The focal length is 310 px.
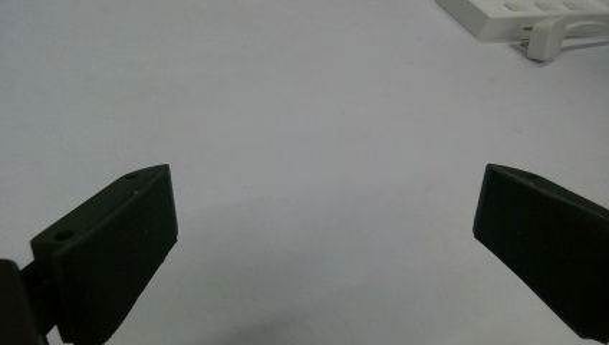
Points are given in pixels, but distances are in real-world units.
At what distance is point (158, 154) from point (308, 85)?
4.72 inches

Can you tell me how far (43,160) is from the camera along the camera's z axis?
6.58 inches

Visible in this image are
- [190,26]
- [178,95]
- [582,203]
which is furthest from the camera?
[190,26]

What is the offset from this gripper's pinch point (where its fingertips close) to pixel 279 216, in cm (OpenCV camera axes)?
(-2.3, 2.1, 5.6)

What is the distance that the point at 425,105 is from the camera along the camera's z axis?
0.25m

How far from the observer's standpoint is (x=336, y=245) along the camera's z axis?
0.16 m

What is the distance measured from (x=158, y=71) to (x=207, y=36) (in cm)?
5.9

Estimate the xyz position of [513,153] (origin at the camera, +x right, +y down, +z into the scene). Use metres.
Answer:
(0.154, -0.014, 0.228)

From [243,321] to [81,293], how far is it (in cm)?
8.9

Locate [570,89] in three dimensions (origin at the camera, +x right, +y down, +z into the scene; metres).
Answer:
(0.254, -0.079, 0.296)

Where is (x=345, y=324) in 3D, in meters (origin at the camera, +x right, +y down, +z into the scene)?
(0.018, 0.068, 0.139)

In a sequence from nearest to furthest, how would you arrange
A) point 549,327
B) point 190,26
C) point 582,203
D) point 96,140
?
point 582,203
point 549,327
point 96,140
point 190,26

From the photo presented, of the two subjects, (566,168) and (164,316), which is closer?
(164,316)

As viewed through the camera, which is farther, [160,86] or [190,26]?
[190,26]

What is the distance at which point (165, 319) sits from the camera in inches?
5.12

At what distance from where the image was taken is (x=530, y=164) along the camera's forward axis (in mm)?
222

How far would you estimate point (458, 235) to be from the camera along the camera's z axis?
0.18 metres

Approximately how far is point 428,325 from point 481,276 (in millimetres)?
44

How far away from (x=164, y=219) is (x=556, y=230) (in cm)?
9.7

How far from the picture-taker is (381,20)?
324 millimetres

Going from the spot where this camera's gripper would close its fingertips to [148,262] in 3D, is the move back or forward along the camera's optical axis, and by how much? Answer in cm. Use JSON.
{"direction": "back", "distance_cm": 3.3}

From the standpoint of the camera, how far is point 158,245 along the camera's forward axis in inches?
3.25

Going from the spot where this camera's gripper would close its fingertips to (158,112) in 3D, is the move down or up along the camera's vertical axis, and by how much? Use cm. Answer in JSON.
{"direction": "up", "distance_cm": 4.1}

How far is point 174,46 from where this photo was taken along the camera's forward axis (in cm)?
24.5

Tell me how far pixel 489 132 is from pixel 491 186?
17.6cm

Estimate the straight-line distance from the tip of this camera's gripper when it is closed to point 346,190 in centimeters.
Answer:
7.5

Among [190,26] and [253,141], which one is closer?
[253,141]
